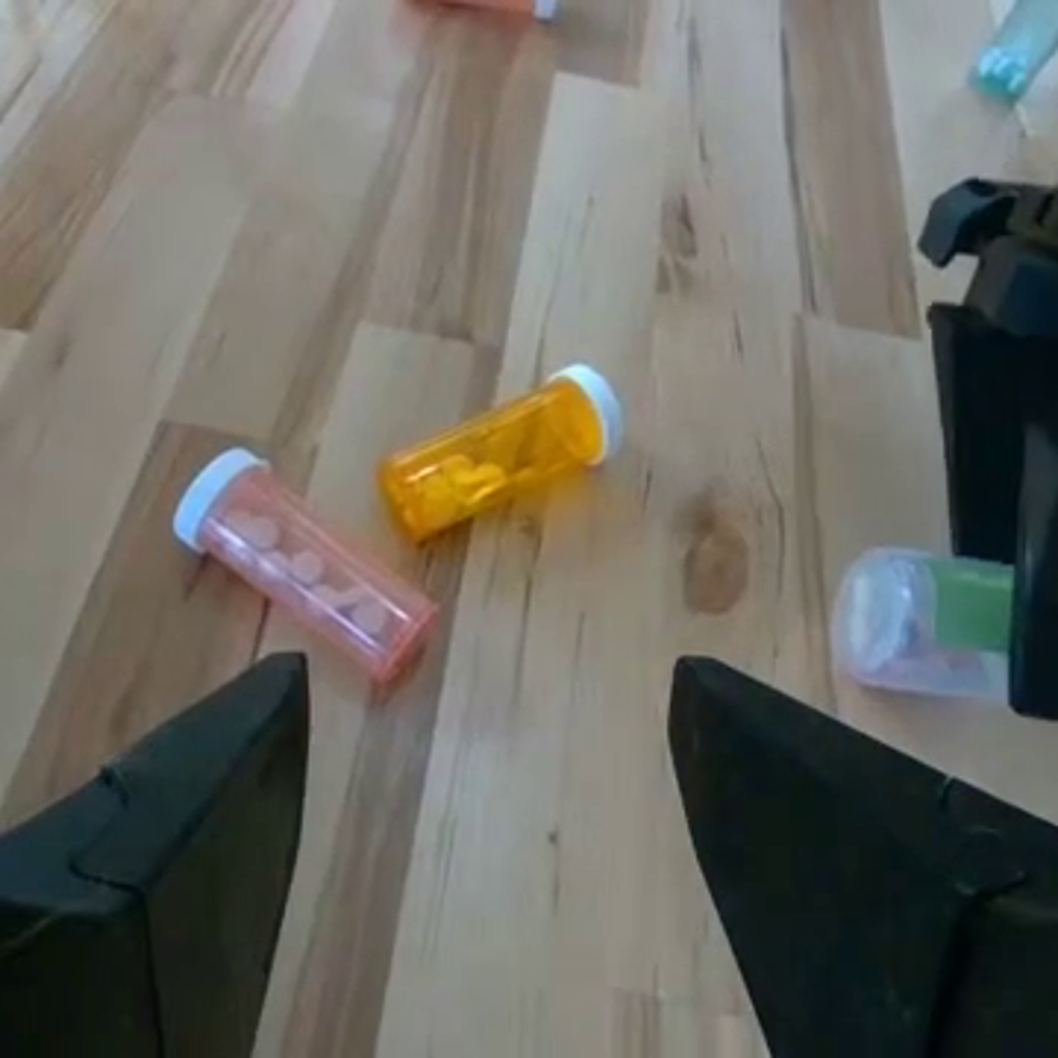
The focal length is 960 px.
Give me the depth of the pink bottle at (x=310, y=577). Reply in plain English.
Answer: From the lens, the pink bottle at (x=310, y=577) is about 9.0 in away.
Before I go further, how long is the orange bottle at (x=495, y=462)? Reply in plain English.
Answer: A ruler laid along the orange bottle at (x=495, y=462) would read about 2.6 in.
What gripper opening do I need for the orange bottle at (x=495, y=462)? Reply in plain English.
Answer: The orange bottle at (x=495, y=462) is roughly 0.9 in across.
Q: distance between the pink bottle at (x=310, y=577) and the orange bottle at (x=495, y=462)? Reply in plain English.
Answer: The segment joining the pink bottle at (x=310, y=577) and the orange bottle at (x=495, y=462) has a length of 2.3 in.
